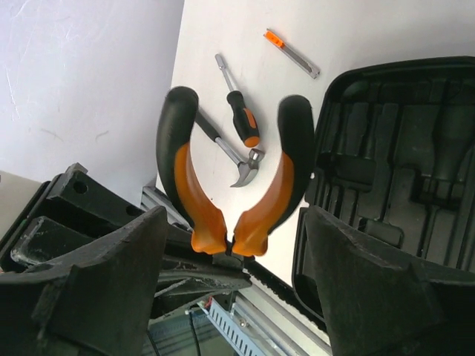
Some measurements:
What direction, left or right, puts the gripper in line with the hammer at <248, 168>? Right.
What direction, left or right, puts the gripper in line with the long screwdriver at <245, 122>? Right.
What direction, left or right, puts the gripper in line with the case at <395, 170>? Right.
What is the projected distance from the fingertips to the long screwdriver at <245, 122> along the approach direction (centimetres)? 23.6cm.
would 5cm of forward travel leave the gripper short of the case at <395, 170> Yep.
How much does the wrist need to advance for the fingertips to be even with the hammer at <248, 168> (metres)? 0.191m.
